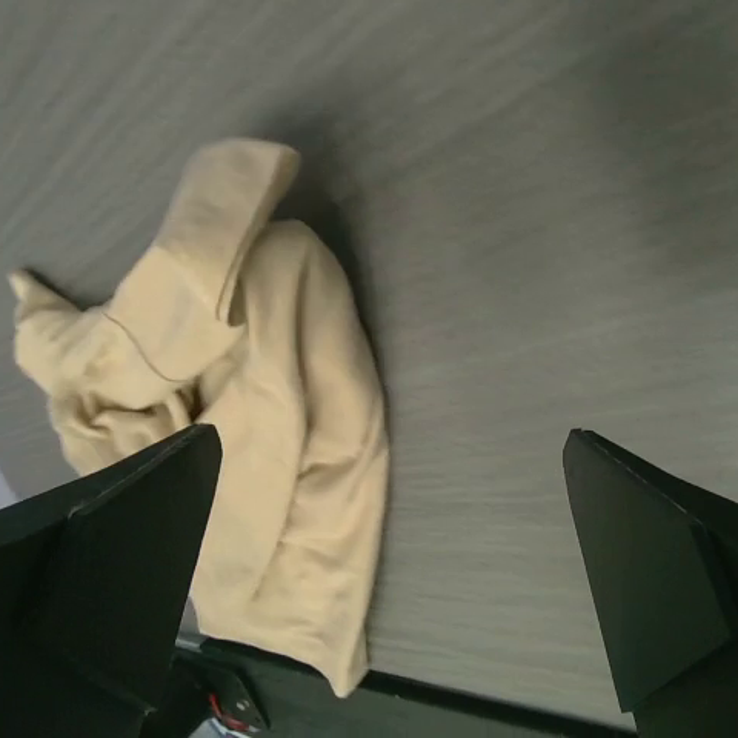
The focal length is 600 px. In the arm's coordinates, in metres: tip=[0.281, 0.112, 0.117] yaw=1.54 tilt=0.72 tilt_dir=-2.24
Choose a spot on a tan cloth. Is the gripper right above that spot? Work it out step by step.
Tan cloth: at (231, 331)
Where the gripper would land: (546, 318)
Gap right in the picture ≈ -0.127 m
Gap up in the picture ≈ -0.023 m
Picture right, in the arm's axes = (cos(yaw), sin(yaw)) = (cos(1.54), sin(1.54)) = (0.031, 1.000)
Picture up, in the arm's axes = (-sin(yaw), cos(yaw)) = (-1.000, 0.031)
Move = gap right × picture right + gap up × picture up = -0.127 × (0.031, 1.000) + (-0.023) × (-1.000, 0.031) = (0.019, -0.128) m
New position = tip + move = (0.281, 0.112) + (0.019, -0.128) = (0.300, -0.016) m
Distance to move = √(0.019² + (-0.128)²) = 0.129 m
Lined up (within 0.02 m)? 0.129 ≥ 0.02, so no
